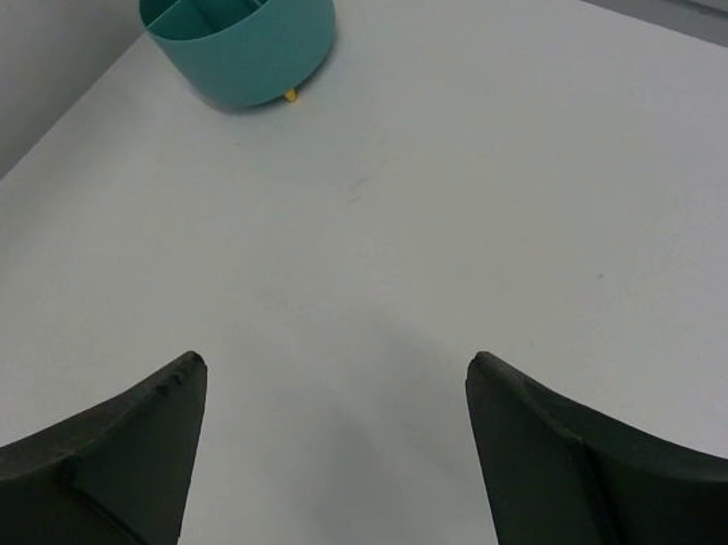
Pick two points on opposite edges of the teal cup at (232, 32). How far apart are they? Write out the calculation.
True span ~ 14.8 cm
Opposite edges: (150, 32), (334, 32)
Span in the image = 334 - 150 = 184 px
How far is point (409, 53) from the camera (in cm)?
43.8
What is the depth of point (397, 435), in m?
0.323
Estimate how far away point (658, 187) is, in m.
0.329
